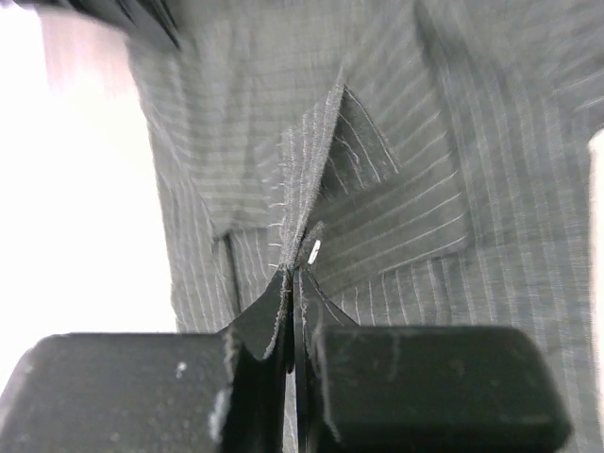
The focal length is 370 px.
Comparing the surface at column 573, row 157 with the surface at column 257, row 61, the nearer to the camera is the surface at column 573, row 157.
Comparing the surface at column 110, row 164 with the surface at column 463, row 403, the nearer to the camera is the surface at column 463, row 403.
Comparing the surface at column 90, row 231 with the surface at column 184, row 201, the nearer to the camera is the surface at column 184, row 201.
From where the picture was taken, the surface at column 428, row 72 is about 23 cm away.
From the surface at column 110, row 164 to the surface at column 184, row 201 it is 17 cm.
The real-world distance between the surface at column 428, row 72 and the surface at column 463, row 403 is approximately 23 cm.
